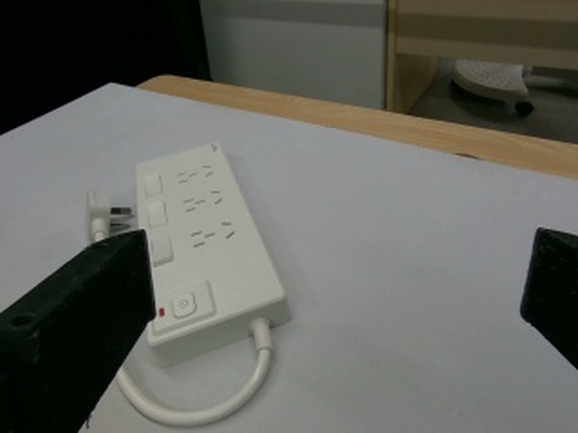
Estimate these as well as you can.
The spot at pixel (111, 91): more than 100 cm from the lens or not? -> nope
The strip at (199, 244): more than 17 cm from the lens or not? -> yep
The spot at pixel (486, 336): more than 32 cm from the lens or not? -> nope
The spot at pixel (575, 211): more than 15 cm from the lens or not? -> yep
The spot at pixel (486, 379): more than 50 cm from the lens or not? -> nope
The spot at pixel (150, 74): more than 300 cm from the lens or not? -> nope
